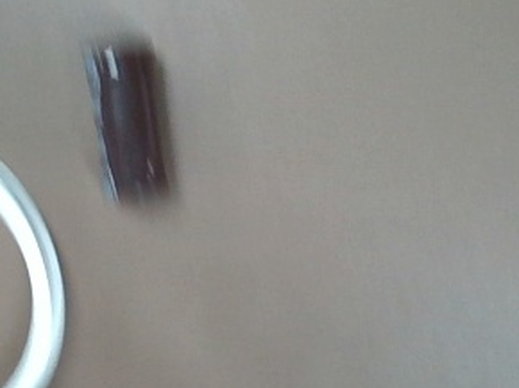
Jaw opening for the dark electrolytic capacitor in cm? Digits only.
2.6
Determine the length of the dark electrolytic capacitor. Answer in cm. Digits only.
6.4
